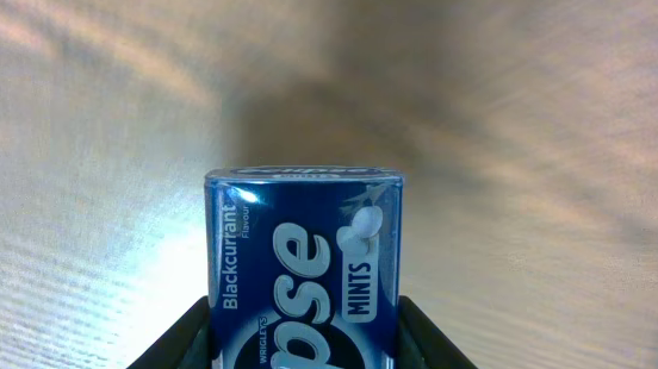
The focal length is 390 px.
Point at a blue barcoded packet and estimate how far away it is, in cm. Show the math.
Position in the image: (304, 220)
Edge pixels: (209, 280), (397, 280)
Apparent span = 397 - 209 = 188 px
True span: about 3.7 cm
Distance = focal length * true span / apparent span = 390 * 3.7 / 188 = 7.7 cm
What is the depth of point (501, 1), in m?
0.144
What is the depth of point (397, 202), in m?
0.075
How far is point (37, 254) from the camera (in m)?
0.142
